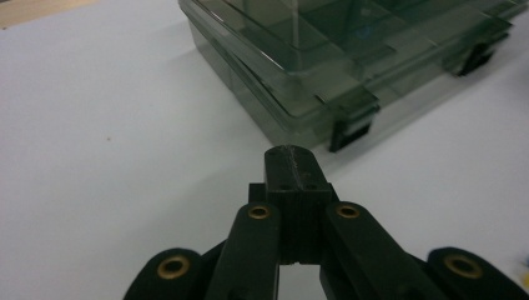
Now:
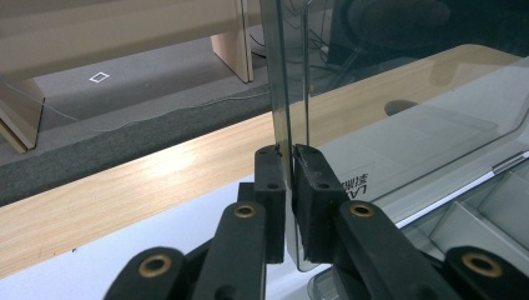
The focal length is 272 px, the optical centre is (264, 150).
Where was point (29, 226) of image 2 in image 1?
out of view
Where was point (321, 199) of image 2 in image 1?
on the gripper
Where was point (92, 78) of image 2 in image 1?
out of view
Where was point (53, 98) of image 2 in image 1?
out of view
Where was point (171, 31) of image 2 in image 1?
out of view
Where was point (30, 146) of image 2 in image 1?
out of view
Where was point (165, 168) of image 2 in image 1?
out of view
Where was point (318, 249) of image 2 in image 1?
on the gripper
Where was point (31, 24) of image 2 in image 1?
out of view
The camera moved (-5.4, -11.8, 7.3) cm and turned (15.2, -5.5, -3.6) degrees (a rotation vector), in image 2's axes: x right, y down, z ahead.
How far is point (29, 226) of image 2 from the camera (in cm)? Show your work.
Same point in image 1: out of view, so can't triangulate
Depth ≈ 23.3 cm
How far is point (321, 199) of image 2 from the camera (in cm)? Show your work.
Same point in image 1: it moves with the camera, so can't triangulate
Depth ≈ 7.9 cm
